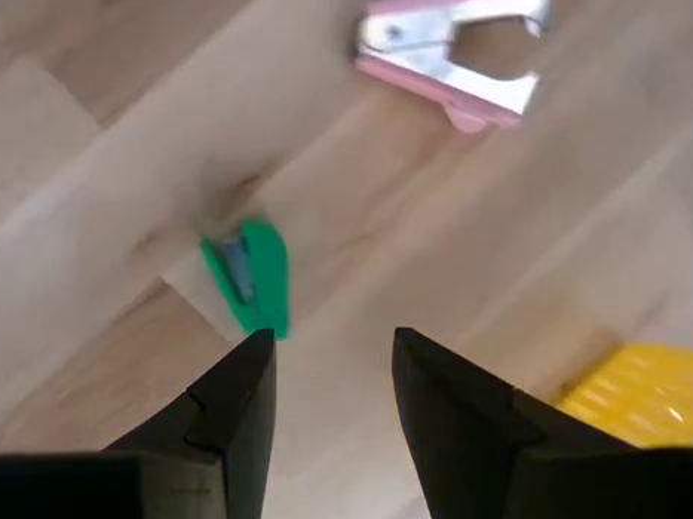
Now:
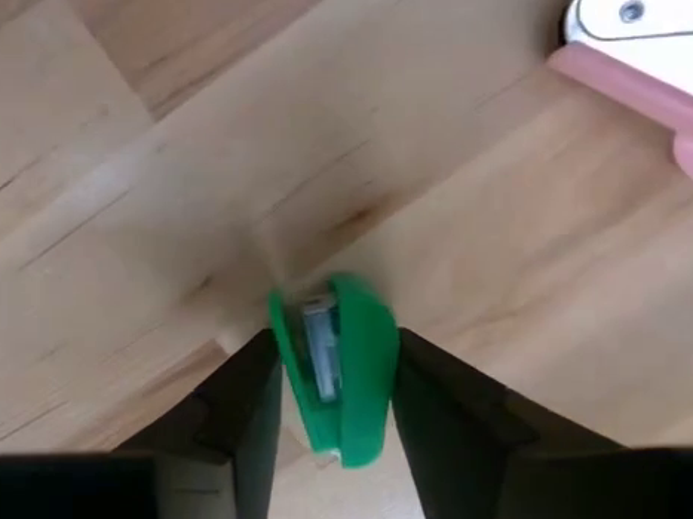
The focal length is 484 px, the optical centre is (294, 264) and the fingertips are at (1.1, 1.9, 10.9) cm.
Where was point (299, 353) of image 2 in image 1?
[226, 271]
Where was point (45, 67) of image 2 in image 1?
[23, 101]
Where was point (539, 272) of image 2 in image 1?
[378, 206]
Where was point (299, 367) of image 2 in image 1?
[227, 279]
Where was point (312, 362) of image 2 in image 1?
[233, 275]
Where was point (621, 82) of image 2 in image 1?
[399, 76]
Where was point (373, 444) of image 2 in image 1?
[282, 325]
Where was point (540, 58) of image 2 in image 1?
[350, 64]
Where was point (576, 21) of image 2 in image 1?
[362, 41]
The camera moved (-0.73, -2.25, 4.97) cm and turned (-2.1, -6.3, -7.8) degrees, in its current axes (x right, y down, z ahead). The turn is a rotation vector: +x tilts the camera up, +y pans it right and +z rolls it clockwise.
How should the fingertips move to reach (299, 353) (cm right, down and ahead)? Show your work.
Match in image 1: (226, 271)
Lens distortion: small
Without the rotation = (226, 271) rotated by (2.1, 6.3, 7.8) degrees = (280, 248)
Disparity in y = 248 − 353 = -105 px
Pixels from centre = 248 − 264 = -16 px
Depth = (focal length × move down − pixels from centre × move ahead) / disparity = (484 × (-2.25) − (-16) × 4.97) / (-105) = (-1089 − (-79.52)) / (-105) = -1009.48 / (-105) = 9.6 cm
Right of the camera = (x − centre x) × depth / focal length = (299 − 294) × 9.6 / 484 = 0.1 cm
Down from the camera = (y − centre y) × depth / focal length = (353 − 264) × 9.6 / 484 = 1.8 cm
Offset = (right, down, depth) − fingertips = (0.1, 1.8, 9.6) − (1.1, 1.9, 10.9) = (-1.0, -0.1, -1.3) cm
Would the fingertips close on that exact spot? yes
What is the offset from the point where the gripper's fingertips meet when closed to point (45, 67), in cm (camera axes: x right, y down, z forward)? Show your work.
Match in image 1: (23, 101)
Lens distortion: small
Without the rotation = (23, 101) rotated by (2.1, 6.3, 7.8) degrees = (110, 59)
Disparity in x = 110 − 45 = 65 px
Pixels from centre = 110 − 294 = -184 px
Depth = (focal length × move right − pixels from centre × move ahead) / disparity = (484 × (-0.73) − (-184) × 4.97) / 65 = (-353.32 − (-914.48)) / 65 = 561.16 / 65 = 8.6 cm
Right of the camera = (x − centre x) × depth / focal length = (45 − 294) × 8.6 / 484 = -4.4 cm
Down from the camera = (y − centre y) × depth / focal length = (67 − 264) × 8.6 / 484 = -3.5 cm
Offset = (right, down, depth) − fingertips = (-4.4, -3.5, 8.6) − (1.1, 1.9, 10.9) = (-5.5, -5.4, -2.3) cm
Would the fingertips close on that exact spot? no
